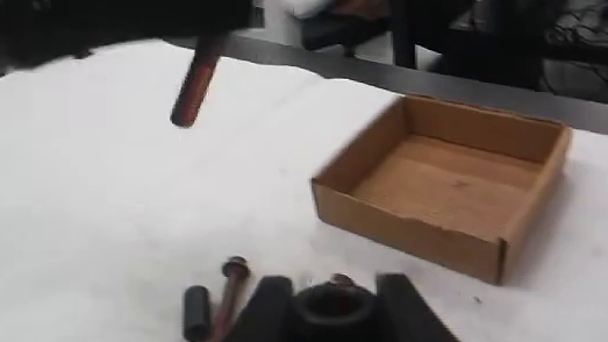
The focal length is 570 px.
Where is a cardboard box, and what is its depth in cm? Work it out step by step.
Pixel: (444, 182)
Edges: (352, 140), (539, 208)
Span in pixels = sqrt((539 - 352)^2 + (208 - 140)^2) = 199 px
Real span ≈ 15.7 cm
Distance from the camera = focal length * real span / span in pixels = 570 * 15.7 / 199 = 45.0 cm
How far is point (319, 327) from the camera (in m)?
0.102
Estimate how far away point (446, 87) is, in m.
0.627
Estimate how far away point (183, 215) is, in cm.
47.9
